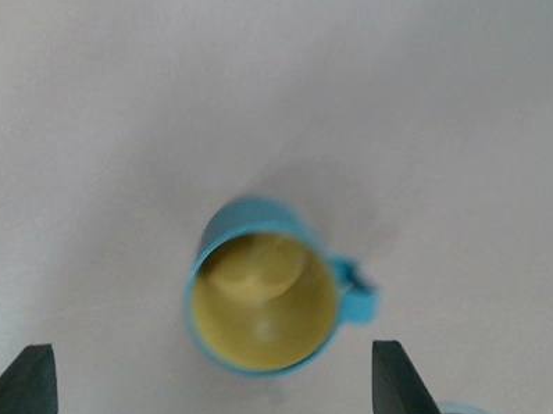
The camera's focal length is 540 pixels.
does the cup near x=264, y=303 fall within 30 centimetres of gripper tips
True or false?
True

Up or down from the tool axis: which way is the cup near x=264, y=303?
Down

